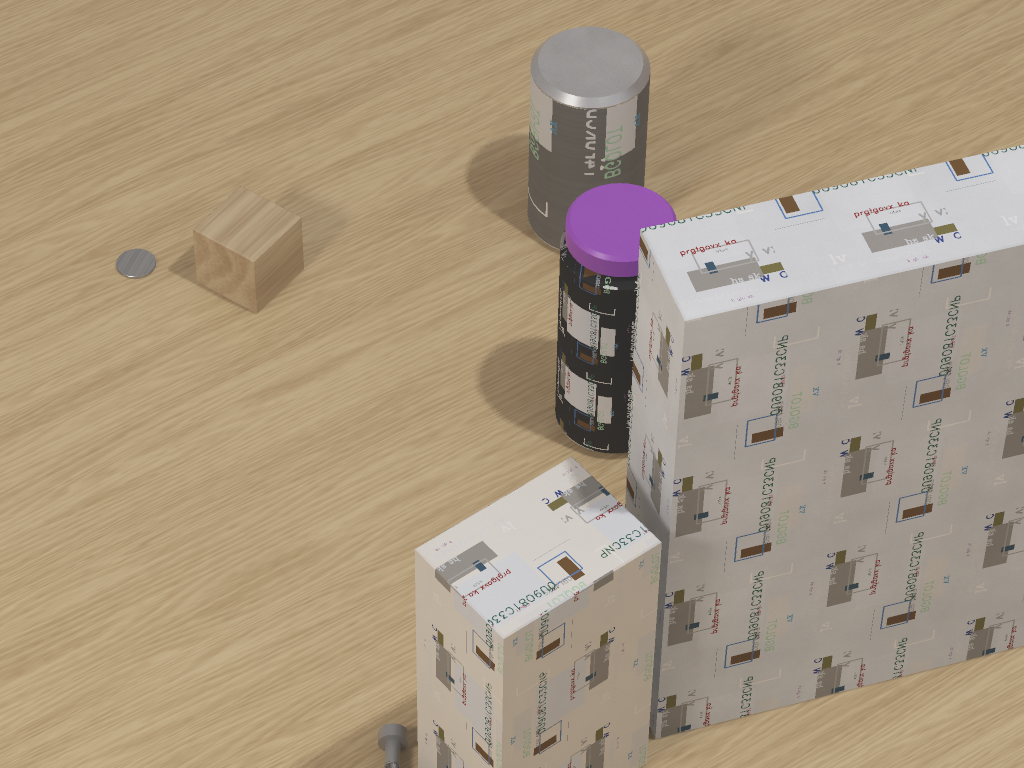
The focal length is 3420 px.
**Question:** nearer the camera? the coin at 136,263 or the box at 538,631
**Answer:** box

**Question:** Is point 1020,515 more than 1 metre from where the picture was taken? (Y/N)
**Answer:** Y

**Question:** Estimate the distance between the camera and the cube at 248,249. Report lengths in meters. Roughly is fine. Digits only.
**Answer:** 1.9

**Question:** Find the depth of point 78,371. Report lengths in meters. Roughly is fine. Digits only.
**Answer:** 1.9

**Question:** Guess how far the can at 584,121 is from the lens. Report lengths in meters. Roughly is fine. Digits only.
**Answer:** 1.9

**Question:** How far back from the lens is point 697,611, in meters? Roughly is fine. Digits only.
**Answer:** 1.7

